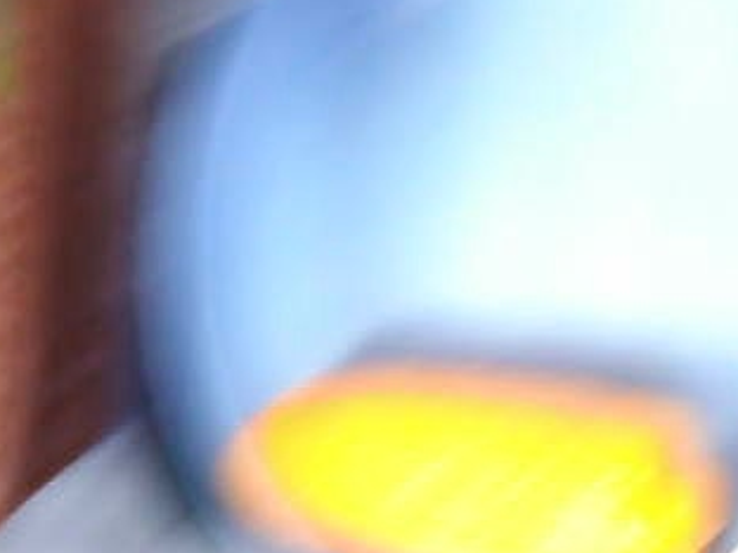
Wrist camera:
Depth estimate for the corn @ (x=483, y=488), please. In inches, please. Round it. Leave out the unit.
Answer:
9
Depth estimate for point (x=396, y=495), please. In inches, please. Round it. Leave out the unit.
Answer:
10
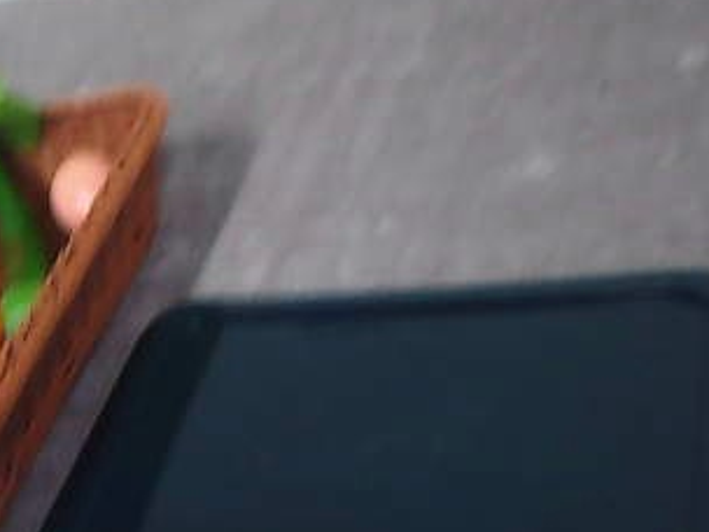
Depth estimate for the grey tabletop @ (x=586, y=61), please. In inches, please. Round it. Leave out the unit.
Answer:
21
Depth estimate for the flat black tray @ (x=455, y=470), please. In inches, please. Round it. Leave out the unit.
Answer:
15
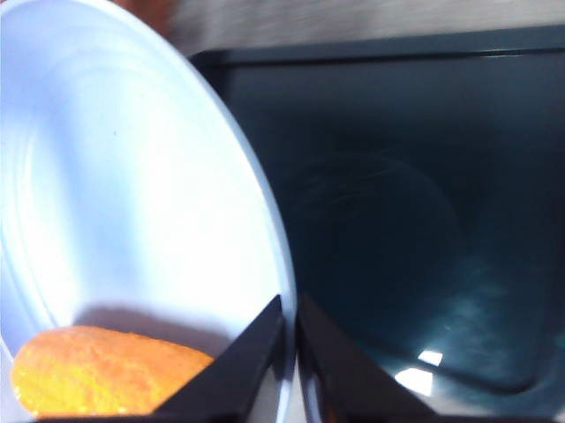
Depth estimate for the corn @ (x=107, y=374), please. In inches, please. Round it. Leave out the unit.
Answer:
5
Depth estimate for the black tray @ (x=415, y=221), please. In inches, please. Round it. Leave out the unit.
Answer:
8
